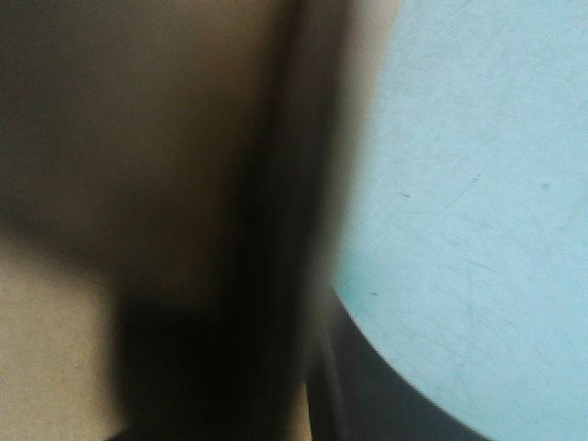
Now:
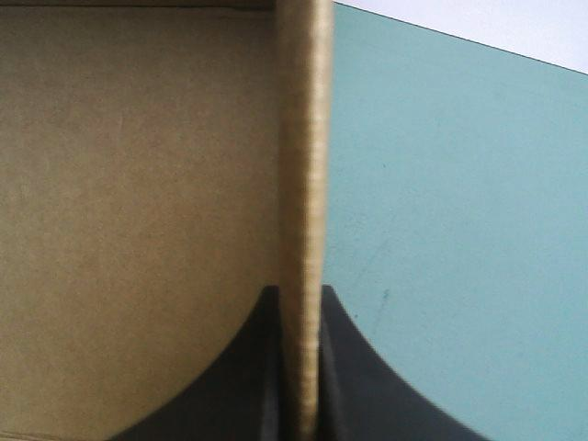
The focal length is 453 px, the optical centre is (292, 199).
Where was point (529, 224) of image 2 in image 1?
out of view
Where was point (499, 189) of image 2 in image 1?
out of view
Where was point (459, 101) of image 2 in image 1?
out of view
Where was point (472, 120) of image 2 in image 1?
out of view
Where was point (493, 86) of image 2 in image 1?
out of view
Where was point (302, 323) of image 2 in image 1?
moved
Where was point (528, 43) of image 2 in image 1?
out of view
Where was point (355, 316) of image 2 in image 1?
[538, 186]
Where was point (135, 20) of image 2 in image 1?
out of view
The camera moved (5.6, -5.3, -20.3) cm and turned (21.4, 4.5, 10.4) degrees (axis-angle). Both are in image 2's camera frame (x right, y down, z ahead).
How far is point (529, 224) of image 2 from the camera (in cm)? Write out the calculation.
Same point in image 1: out of view, so can't triangulate
Depth by eye ≈ 49.6 cm
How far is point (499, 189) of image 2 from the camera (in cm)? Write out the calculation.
Same point in image 1: out of view, so can't triangulate
Depth by eye ≈ 51.1 cm
